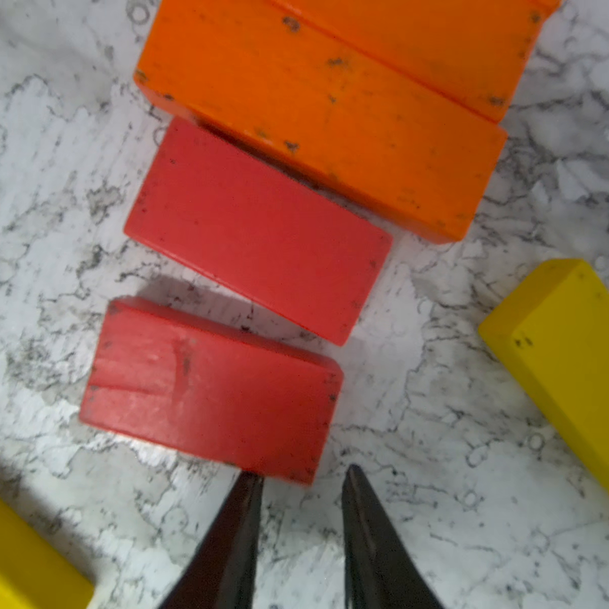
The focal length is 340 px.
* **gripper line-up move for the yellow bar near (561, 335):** Right 0.067 m; up 0.039 m
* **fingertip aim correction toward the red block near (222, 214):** Left 0.021 m; up 0.068 m
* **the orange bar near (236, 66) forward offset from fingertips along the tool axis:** 0.033 m
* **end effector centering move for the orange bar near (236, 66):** Left 0.017 m; up 0.097 m
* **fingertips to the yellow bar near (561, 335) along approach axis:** 0.014 m
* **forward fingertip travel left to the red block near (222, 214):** 0.019 m
